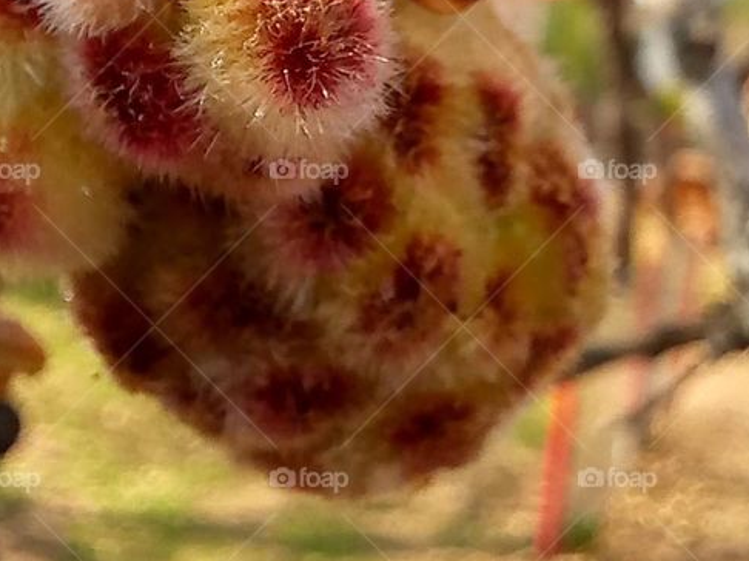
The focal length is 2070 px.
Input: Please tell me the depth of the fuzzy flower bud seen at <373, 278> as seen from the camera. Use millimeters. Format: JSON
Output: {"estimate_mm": 125}
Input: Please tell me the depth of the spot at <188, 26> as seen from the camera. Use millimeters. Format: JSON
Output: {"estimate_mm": 108}
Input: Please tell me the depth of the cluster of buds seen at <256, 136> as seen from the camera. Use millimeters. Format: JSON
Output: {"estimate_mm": 112}
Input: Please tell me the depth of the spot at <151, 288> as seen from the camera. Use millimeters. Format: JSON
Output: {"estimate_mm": 128}
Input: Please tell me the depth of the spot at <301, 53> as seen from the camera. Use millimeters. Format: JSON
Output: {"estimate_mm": 108}
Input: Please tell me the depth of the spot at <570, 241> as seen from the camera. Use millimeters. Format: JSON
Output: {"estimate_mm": 138}
